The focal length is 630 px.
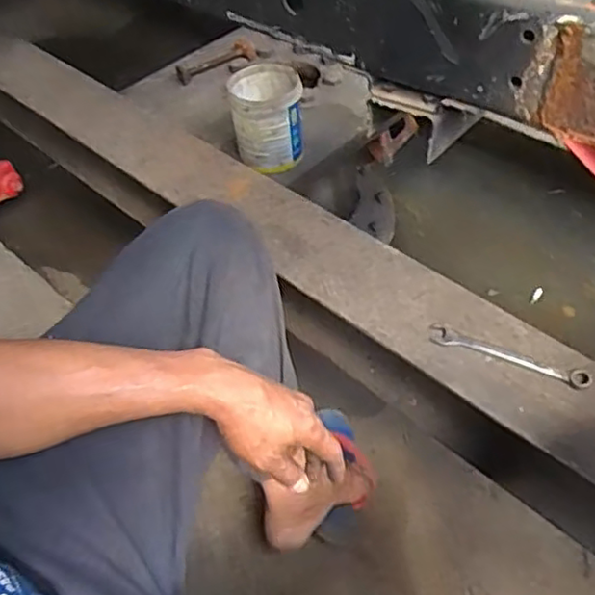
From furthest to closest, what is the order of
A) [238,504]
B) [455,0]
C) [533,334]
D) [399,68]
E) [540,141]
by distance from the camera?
[540,141], [238,504], [533,334], [399,68], [455,0]

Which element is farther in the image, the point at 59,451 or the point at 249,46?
the point at 249,46

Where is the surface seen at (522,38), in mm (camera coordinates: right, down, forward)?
(176, -203, 484)

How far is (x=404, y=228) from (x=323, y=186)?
25.1 cm

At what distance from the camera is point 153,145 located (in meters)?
1.00

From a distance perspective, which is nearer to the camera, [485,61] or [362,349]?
[485,61]

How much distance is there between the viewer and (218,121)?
42.35 inches

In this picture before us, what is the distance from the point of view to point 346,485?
35.39 inches

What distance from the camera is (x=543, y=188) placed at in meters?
1.39

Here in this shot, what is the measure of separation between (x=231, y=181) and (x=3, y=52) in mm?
602

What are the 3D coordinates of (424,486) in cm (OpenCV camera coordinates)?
(20.0, 29.9, 101.5)

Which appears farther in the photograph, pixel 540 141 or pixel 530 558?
pixel 540 141

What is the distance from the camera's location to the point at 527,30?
47.8 cm

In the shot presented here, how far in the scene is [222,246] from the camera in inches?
22.13

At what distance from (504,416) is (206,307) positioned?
1.093 feet

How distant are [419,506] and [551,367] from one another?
0.40 meters

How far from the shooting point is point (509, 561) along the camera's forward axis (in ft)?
3.03

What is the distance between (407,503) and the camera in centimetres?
98.9

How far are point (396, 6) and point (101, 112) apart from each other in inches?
27.32

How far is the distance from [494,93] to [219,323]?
308 mm

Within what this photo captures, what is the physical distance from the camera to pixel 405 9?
20.59 inches

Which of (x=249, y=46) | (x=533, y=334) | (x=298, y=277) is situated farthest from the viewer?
(x=249, y=46)

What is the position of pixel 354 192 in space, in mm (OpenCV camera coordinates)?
(124, -228, 1355)
